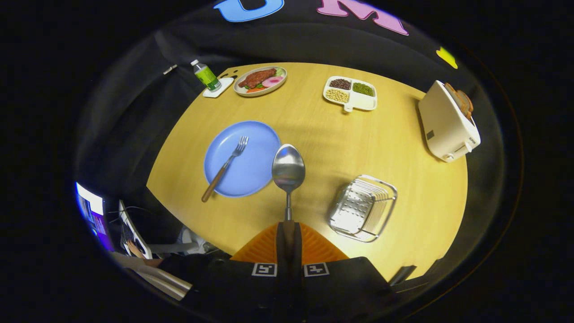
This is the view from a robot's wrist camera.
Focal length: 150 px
What's the distance to the spot at (178,138) from the camera position (m)? Answer in JSON. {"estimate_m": 0.434}
From the spot at (334,169), how far is the spot at (328,226) (m)? Answer in JSON. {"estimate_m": 0.133}
how much behind the spot at (319,108) is the spot at (190,119)
Give it in m. Answer in JSON. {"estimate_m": 0.101}
